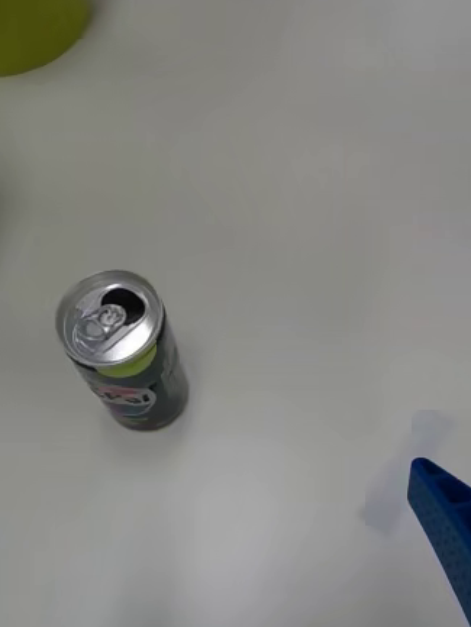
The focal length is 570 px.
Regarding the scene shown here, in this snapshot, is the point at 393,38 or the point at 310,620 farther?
the point at 393,38

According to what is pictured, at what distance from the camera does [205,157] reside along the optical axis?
0.449 meters

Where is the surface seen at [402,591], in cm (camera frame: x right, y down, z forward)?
(8.7, 14.6, 30.0)

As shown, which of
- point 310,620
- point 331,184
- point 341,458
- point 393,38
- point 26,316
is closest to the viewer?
point 310,620

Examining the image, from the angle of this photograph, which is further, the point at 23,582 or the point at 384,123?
the point at 384,123

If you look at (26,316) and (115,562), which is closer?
(115,562)

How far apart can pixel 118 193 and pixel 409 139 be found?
0.747ft

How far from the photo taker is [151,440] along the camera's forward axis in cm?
34.3

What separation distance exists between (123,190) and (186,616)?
29.7 cm

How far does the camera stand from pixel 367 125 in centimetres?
45.6

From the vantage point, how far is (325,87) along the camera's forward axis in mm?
479

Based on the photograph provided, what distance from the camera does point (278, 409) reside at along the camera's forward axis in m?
0.349

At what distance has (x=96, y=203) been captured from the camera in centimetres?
43.2

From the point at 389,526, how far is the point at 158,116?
35.5 cm

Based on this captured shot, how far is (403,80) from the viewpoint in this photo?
1.566 ft

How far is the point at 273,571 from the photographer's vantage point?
30.6 centimetres

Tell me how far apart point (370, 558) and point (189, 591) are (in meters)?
0.099

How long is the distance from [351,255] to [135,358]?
19.7 cm

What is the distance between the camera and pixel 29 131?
0.474 meters

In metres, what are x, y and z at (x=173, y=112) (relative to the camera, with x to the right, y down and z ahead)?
(-0.052, -0.168, 0.474)

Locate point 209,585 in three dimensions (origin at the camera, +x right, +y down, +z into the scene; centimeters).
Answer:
(-1.4, 14.7, 30.4)

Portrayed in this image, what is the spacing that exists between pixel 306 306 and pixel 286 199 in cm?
9.1

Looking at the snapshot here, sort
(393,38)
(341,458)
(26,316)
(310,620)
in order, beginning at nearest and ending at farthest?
(310,620), (341,458), (26,316), (393,38)
